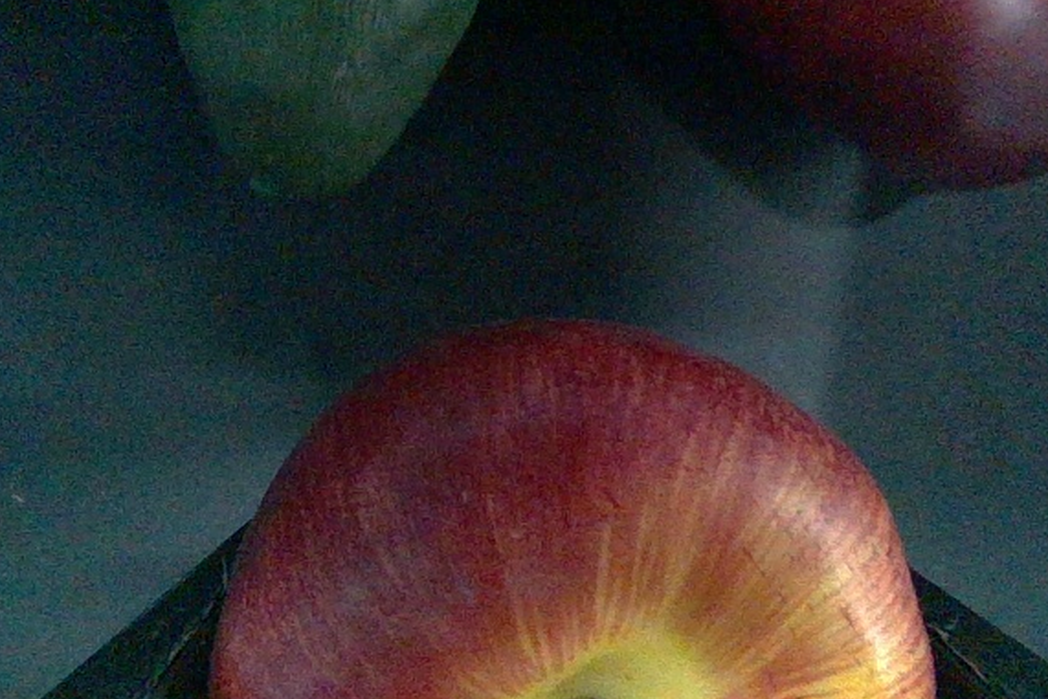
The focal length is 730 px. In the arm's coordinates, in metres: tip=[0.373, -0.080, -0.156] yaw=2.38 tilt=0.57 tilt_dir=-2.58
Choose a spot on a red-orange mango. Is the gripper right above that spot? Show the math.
Red-orange mango: at (892, 48)
Going straight down, the gripper lands at: (546, 550)
Gap right in the image ≈ 0.052 m
Gap up in the image ≈ 0.074 m
Image right, in the arm's axes = (cos(yaw), sin(yaw)) = (cos(2.38), sin(2.38)) = (-0.724, 0.690)
Image up, in the arm's axes = (-sin(yaw), cos(yaw)) = (-0.690, -0.724)
Move = gap right * image right + gap up * image up = 0.052 * (-0.724, 0.690) + 0.074 * (-0.690, -0.724) = (-0.089, -0.018) m
Goal = tip + move = (0.373, -0.080) + (-0.089, -0.018) = (0.284, -0.098) m
Length of the move = sqrt((-0.089)^2 + (-0.018)^2) = 0.091 m
Lined up (within 0.02 m)? 0.091 >= 0.02, so no
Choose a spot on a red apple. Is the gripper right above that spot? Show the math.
Red apple: at (544, 525)
Going straight down, the gripper lands at: (546, 550)
Gap right in the image ≈ -0.009 m
Gap up in the image ≈ 0.009 m
Image right, in the arm's axes = (cos(yaw), sin(yaw)) = (cos(2.38), sin(2.38)) = (-0.724, 0.690)
Image up, in the arm's axes = (-sin(yaw), cos(yaw)) = (-0.690, -0.724)
Move = gap right * image right + gap up * image up = -0.009 * (-0.724, 0.690) + 0.009 * (-0.690, -0.724) = (0.000, -0.013) m
Goal = tip + move = (0.373, -0.080) + (0.000, -0.013) = (0.373, -0.093) m
Length of the move = sqrt(0.000^2 + (-0.013)^2) = 0.013 m
Lined up (within 0.02 m)? 0.013 < 0.02, so yes
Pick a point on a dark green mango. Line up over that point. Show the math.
Dark green mango: at (314, 48)
Going straight down, the gripper lands at: (546, 550)
Gap right in the image ≈ -0.033 m
Gap up in the image ≈ 0.072 m
Image right, in the arm's axes = (cos(yaw), sin(yaw)) = (cos(2.38), sin(2.38)) = (-0.724, 0.690)
Image up, in the arm's axes = (-sin(yaw), cos(yaw)) = (-0.690, -0.724)
Move = gap right * image right + gap up * image up = -0.033 * (-0.724, 0.690) + 0.072 * (-0.690, -0.724) = (-0.026, -0.075) m
Goal = tip + move = (0.373, -0.080) + (-0.026, -0.075) = (0.347, -0.155) m
Length of the move = sqrt((-0.026)^2 + (-0.075)^2) = 0.079 m
Lined up already (within 0.02 m)? 0.079 >= 0.02, so no
